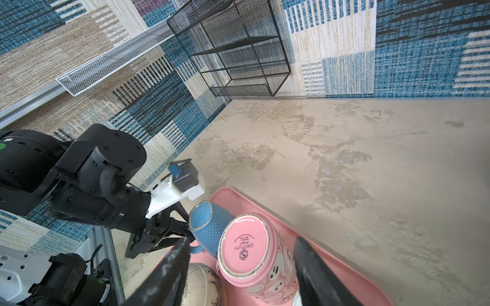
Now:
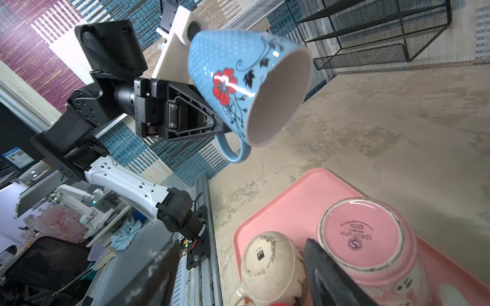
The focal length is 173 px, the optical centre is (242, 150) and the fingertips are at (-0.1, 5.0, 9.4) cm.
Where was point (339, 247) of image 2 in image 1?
[233, 261]
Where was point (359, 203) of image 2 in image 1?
[245, 219]
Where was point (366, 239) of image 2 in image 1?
[250, 247]
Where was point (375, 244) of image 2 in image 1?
[255, 249]
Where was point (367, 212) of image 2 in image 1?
[250, 225]
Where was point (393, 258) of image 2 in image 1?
[264, 257]
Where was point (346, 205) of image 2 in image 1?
[237, 223]
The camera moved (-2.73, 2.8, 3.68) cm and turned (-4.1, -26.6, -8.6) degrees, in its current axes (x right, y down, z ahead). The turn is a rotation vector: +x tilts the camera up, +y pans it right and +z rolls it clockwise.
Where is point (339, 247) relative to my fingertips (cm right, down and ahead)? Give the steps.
Match in image 1: (233, 261)
Lens distortion: small
With the camera's turn undone = (233, 261) rotated by (4.1, 26.6, 8.6) degrees = (299, 254)
Disparity in x = 299 - 339 = -40 px
Pixels from centre = 299 - 242 = 57 px
Depth = (focal length × move right - pixels from centre × move ahead) / disparity = (173 × (-2.73) - 57 × 3.68) / (-40) = (-472.29 - 209.76) / (-40) = -682.05 / (-40) = 17.1 cm
Right of the camera ≈ 9.6 cm
Down from the camera ≈ 9.0 cm
From the fingertips = (right, down, depth) - fingertips = (9.6, 9.0, 17.1) - (-0.1, 5.0, 9.4) = (9.7, 4.0, 7.7) cm
Between the fingers? no
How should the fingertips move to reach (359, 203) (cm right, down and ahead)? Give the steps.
Match in image 1: (245, 219)
Lens distortion: small
With the camera's turn undone = (245, 219) rotated by (4.1, 26.6, 8.6) degrees = (320, 218)
Disparity in x = 320 - 359 = -39 px
Pixels from centre = 320 - 242 = 78 px
Depth = (focal length × move right - pixels from centre × move ahead) / disparity = (173 × (-2.73) - 78 × 3.68) / (-39) = (-472.29 - 287.04) / (-39) = -759.33 / (-39) = 19.5 cm
Right of the camera ≈ 13.3 cm
Down from the camera ≈ 5.6 cm
From the fingertips = (right, down, depth) - fingertips = (13.3, 5.6, 19.5) - (-0.1, 5.0, 9.4) = (13.4, 0.6, 10.1) cm
Between the fingers? no
